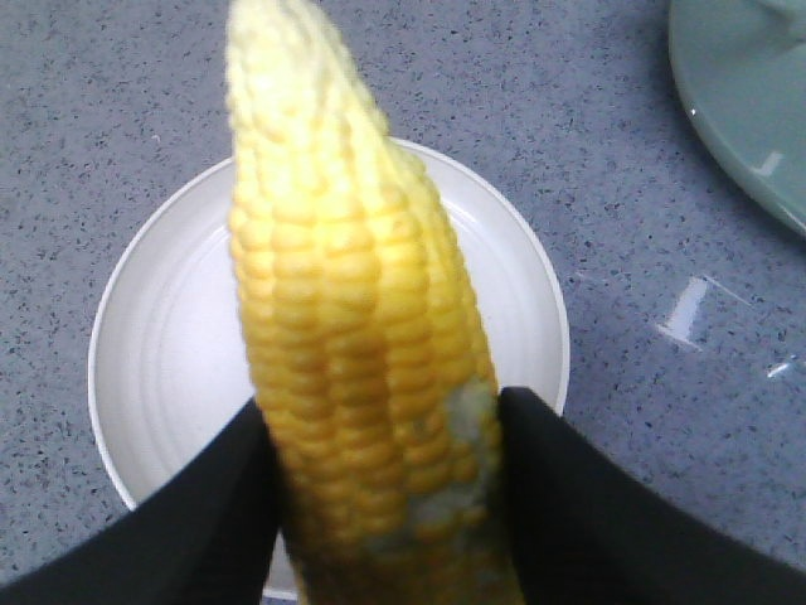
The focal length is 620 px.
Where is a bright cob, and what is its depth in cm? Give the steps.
Position in the image: (373, 377)
Edges: (243, 325), (470, 285)
Apparent size = √((470 − 243)² + (325 − 285)²) = 230 px
Physical size ≈ 3.7 cm
Distance = focal length × physical size ÷ apparent size = 620 × 3.7 ÷ 230 = 10.0 cm
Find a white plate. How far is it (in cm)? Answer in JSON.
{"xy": [169, 377], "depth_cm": 26.1}
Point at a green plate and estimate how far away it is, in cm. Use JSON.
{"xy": [737, 51], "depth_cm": 24.3}
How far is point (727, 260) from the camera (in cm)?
28.1
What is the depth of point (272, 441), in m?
0.099
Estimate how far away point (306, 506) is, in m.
0.077
